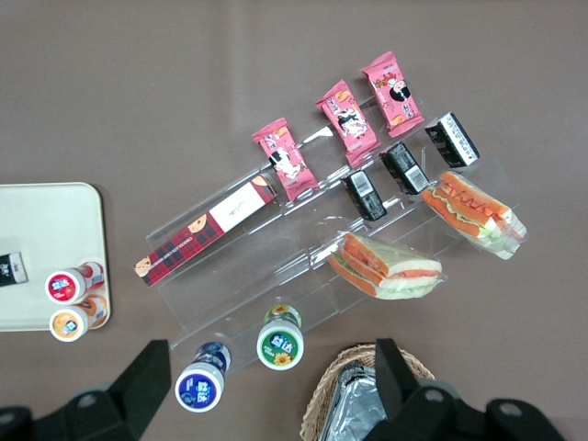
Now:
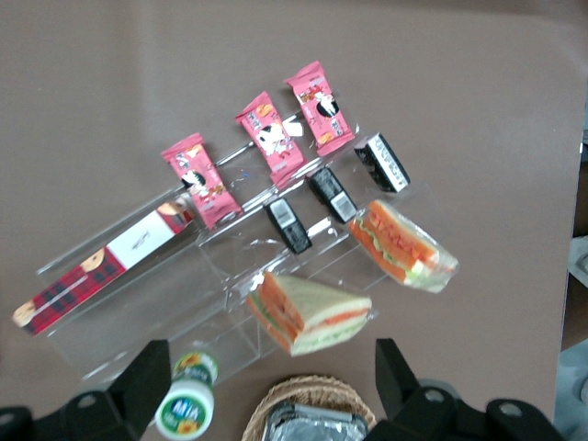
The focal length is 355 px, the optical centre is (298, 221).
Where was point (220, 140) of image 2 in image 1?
[299, 125]
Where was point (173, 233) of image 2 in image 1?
[263, 202]
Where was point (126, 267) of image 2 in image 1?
[224, 231]
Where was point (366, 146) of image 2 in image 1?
[438, 124]
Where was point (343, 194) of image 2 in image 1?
[416, 167]
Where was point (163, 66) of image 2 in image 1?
[252, 61]
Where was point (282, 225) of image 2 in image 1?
[361, 194]
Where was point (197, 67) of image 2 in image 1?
[281, 61]
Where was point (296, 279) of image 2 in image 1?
[375, 240]
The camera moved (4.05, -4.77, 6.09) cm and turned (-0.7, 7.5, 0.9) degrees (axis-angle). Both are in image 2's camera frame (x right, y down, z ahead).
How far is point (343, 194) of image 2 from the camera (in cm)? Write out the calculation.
Same point in image 1: (416, 167)
Lens distortion: small
Without the rotation = (416, 167) rotated by (0.7, -7.5, -0.9) degrees = (366, 163)
Shift in y = 163 − 194 = -31 px
Pixels from centre = 163 − 221 = -58 px
Depth = (focal length × move down − pixels from centre × move ahead) ÷ shift = (355 × (-4.77) − (-58) × 6.09) ÷ (-31) = (-1693.35 − (-353.22)) ÷ (-31) = -1340.13 ÷ (-31) = 43.2 cm
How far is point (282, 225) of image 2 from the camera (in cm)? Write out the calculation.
Same point in image 1: (361, 194)
Lens distortion: small
Without the rotation = (361, 194) rotated by (0.7, -7.5, -0.9) degrees = (313, 189)
Shift in y = 189 − 225 = -36 px
Pixels from centre = 189 − 221 = -32 px
Depth = (focal length × move down − pixels from centre × move ahead) ÷ shift = (355 × (-4.77) − (-32) × 6.09) ÷ (-36) = (-1693.35 − (-194.88)) ÷ (-36) = -1498.47 ÷ (-36) = 41.6 cm
